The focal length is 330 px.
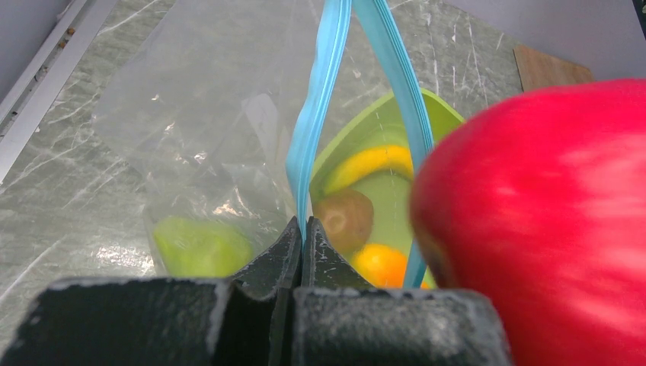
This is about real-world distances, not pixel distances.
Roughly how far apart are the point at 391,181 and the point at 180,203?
0.870 ft

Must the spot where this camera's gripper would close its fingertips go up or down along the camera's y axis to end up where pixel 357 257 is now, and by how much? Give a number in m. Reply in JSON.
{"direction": "down", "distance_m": 0.059}

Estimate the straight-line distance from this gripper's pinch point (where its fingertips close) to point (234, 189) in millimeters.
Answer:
240

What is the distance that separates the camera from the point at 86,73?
1.175 feet

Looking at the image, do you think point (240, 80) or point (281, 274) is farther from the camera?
point (240, 80)

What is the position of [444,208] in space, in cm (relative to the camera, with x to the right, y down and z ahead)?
(2.4, 0.5, 6.5)

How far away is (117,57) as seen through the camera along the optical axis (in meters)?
0.377

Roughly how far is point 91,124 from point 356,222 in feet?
0.979

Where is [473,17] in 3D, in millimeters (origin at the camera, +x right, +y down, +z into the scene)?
(308, -340, 663)

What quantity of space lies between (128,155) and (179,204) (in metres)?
0.075

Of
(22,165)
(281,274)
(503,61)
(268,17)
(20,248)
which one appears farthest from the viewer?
(503,61)

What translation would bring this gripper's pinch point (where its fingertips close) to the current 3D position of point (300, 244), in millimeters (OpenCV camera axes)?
(-1, 2, -41)

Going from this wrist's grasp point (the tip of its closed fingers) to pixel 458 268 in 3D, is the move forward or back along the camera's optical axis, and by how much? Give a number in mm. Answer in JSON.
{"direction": "back", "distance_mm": 87}

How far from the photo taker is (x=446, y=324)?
0.031m

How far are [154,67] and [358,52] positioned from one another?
0.966ft

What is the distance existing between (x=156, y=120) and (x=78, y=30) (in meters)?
0.147

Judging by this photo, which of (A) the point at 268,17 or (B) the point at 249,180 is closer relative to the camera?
(B) the point at 249,180

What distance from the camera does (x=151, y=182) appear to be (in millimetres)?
344

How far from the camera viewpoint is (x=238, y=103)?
16.20 inches

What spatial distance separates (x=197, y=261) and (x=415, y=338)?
11.41 inches

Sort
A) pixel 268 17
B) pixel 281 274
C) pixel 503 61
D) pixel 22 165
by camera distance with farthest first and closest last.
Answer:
pixel 503 61
pixel 268 17
pixel 22 165
pixel 281 274

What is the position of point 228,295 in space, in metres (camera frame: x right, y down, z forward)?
(-0.010, 0.012, 0.035)

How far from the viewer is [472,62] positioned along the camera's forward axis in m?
0.612

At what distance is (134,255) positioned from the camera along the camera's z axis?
317mm

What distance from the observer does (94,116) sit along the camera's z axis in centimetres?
34.6

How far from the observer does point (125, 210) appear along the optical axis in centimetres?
32.7
